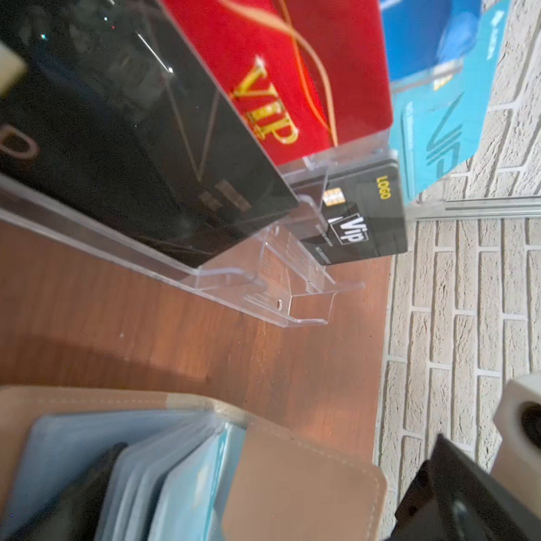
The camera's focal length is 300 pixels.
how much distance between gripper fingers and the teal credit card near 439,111 149mm
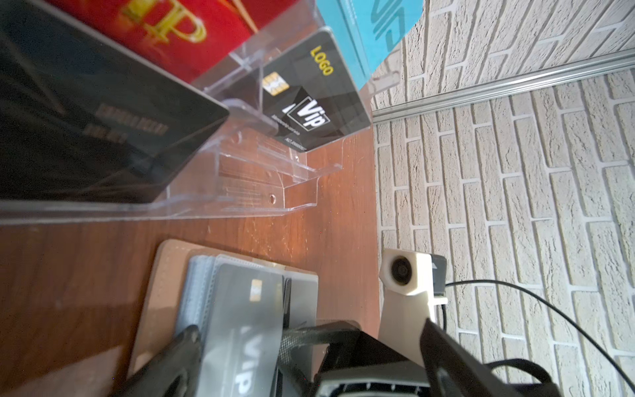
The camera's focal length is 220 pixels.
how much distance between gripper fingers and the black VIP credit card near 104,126 93mm
